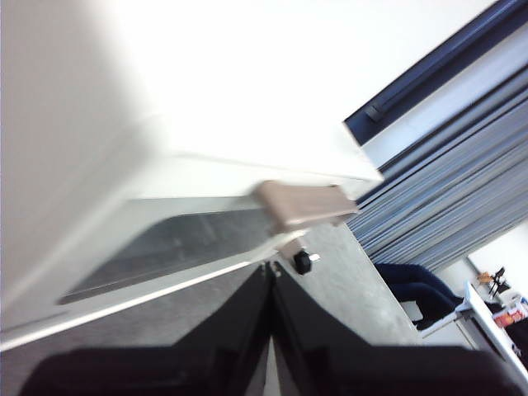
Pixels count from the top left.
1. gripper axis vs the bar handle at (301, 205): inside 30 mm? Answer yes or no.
Yes.
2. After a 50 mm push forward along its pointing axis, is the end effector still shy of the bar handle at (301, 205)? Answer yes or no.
Yes.
